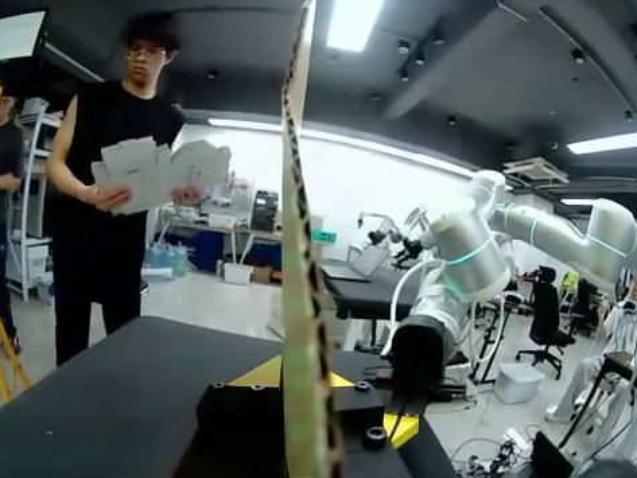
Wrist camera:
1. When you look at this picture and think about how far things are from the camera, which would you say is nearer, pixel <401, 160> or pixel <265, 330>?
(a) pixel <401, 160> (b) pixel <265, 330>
b
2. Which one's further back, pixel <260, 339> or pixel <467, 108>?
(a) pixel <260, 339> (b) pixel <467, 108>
b
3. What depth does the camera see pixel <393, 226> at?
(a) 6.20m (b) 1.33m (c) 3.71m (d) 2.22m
d
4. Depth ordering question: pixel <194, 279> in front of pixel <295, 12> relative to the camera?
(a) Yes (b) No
b
